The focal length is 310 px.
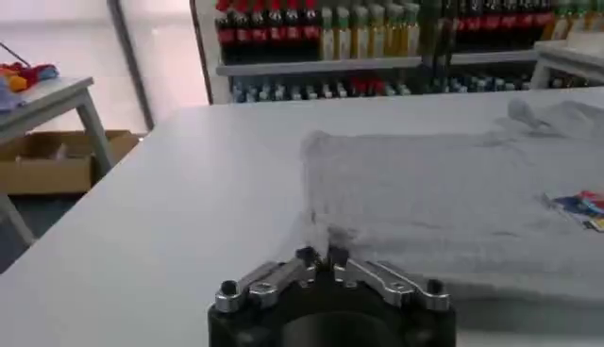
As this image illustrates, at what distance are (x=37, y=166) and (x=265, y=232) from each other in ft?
6.689

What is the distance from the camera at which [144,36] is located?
1.846 metres

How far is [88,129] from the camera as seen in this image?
1060mm

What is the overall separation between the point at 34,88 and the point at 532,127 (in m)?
1.255

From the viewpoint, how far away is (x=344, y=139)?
1.562 ft

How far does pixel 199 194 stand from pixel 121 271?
0.416 ft

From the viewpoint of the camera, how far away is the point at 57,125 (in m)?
2.125

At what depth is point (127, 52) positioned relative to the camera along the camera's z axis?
186.7 cm

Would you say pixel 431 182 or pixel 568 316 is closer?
pixel 568 316

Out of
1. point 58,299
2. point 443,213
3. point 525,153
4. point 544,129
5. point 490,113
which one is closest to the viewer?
point 58,299

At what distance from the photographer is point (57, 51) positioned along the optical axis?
1.897 metres

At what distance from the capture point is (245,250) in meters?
0.296

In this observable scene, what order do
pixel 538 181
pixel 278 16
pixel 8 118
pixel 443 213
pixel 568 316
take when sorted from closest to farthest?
1. pixel 568 316
2. pixel 443 213
3. pixel 538 181
4. pixel 8 118
5. pixel 278 16

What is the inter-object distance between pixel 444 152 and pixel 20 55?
253.6 cm

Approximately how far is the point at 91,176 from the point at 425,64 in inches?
72.84

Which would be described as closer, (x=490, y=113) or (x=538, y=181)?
(x=538, y=181)

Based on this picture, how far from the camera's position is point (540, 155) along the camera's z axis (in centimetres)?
42.4

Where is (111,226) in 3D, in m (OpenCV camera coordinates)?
(-0.207, 0.053, 0.335)

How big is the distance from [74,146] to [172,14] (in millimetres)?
1101

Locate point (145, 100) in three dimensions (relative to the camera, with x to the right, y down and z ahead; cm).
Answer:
(-102.3, -50.3, 201.7)

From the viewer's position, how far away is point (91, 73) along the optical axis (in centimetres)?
196.0

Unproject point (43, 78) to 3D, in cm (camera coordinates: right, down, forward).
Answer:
(-83.5, -31.9, 99.6)

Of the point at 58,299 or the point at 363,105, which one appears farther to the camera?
the point at 363,105
